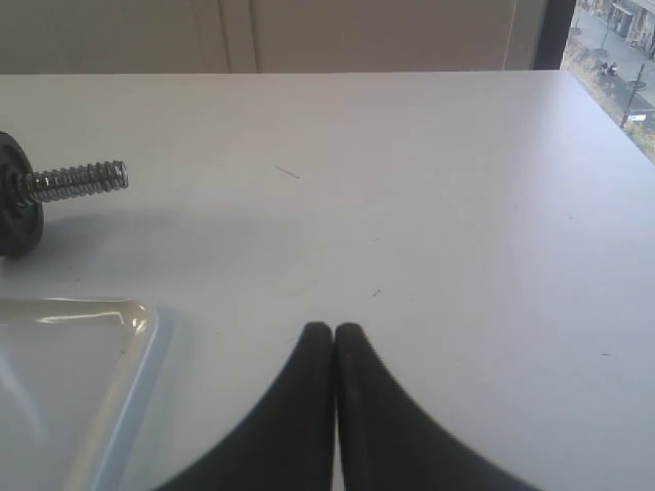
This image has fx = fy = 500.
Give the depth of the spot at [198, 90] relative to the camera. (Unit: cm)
about 56.3 cm
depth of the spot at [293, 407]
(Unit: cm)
about 8.1 cm
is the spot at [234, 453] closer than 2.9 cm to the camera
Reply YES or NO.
NO
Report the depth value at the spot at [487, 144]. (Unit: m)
about 0.455 m
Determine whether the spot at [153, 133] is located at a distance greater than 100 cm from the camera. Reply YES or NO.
NO
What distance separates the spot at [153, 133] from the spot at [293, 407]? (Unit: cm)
about 44.5 cm
